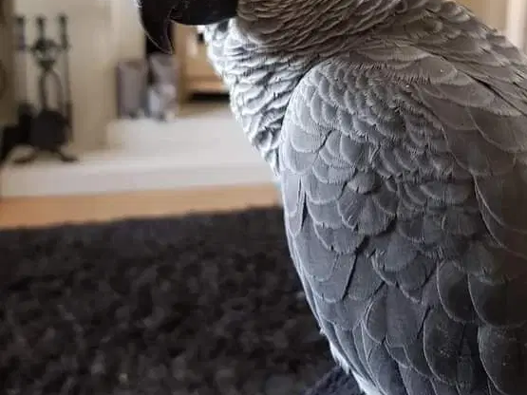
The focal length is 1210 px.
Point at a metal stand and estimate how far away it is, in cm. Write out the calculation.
Pixel: (49, 92)
Edges: (44, 16), (49, 153)
Apparent size = sqrt((49 - 44)^2 + (153 - 16)^2) = 137 px
True size ≈ 41.1 cm
Distance from the camera = focal length * true size / apparent size = 1210 * 41.1 / 137 = 363.0 cm
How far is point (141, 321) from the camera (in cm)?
286.0
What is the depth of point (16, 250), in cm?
315.0
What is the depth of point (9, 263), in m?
3.09
